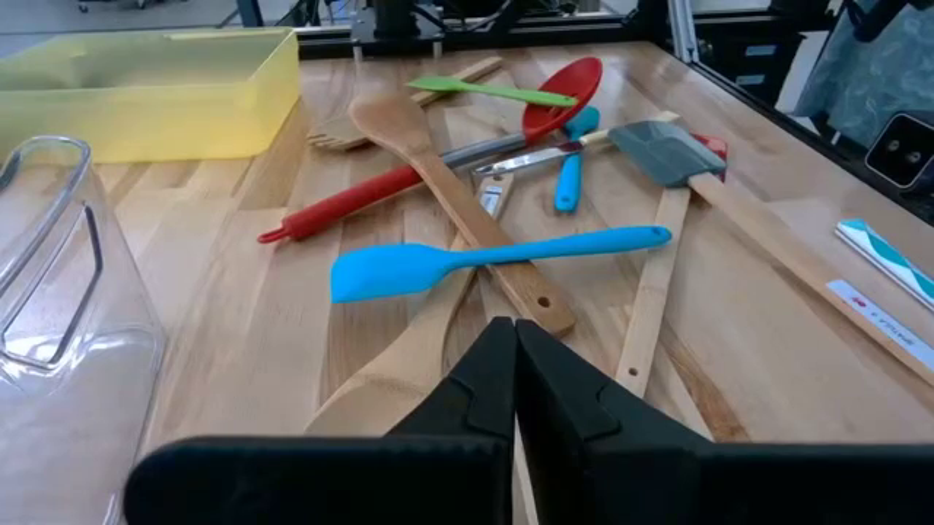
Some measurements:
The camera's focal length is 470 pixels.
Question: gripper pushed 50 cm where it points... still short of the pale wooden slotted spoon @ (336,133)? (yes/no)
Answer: No

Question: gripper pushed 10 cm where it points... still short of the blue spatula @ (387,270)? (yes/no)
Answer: Yes

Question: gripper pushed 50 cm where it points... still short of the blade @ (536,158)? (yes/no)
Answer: No

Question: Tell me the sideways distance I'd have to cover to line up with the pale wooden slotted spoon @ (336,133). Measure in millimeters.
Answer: 137 mm left

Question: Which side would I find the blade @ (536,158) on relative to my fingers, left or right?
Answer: Right

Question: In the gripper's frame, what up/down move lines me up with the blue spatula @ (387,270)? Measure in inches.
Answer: 1.4 in down

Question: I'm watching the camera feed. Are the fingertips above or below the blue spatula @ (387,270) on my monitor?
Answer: Below

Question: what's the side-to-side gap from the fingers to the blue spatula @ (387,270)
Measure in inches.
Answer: 2.2 in left

